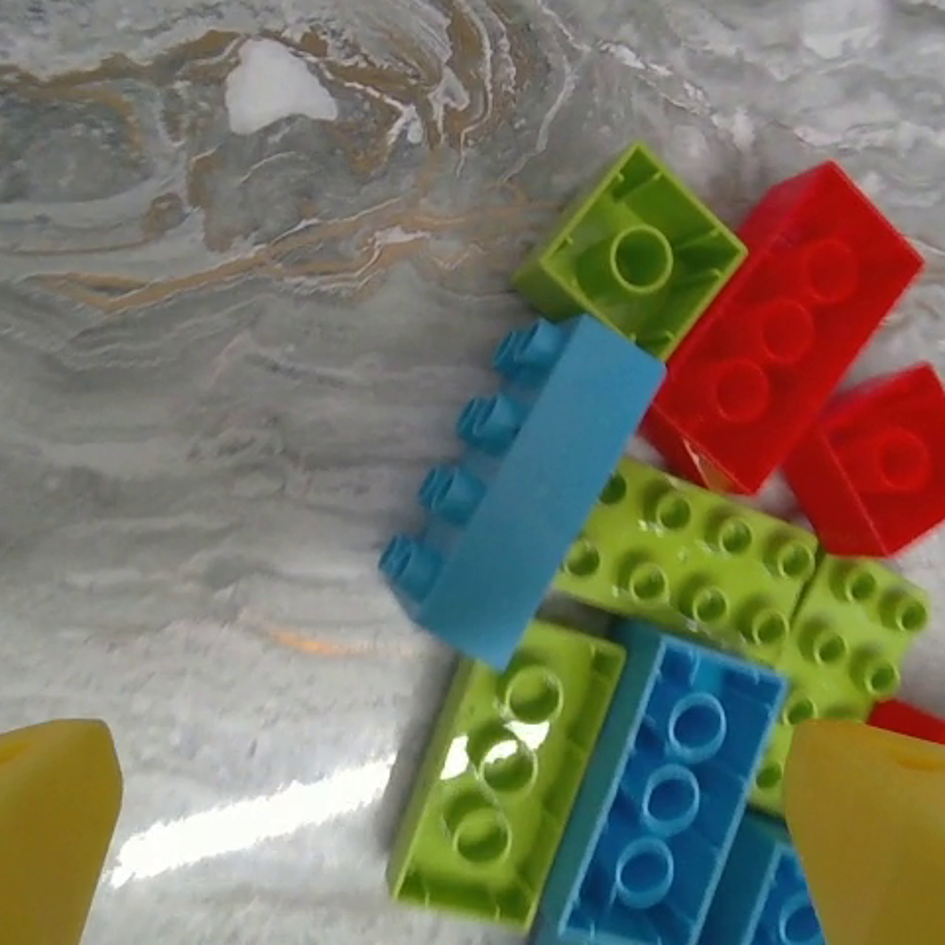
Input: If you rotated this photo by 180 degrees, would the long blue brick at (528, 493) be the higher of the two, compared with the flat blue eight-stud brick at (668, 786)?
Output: No.
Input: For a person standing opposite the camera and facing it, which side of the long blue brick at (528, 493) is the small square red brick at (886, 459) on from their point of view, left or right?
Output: Left.
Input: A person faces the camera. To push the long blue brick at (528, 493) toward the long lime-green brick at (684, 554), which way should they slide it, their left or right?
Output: Left.
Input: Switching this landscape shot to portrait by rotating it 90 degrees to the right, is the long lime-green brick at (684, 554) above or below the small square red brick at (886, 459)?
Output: Above.
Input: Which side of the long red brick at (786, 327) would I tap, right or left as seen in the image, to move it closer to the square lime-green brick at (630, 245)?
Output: Right.
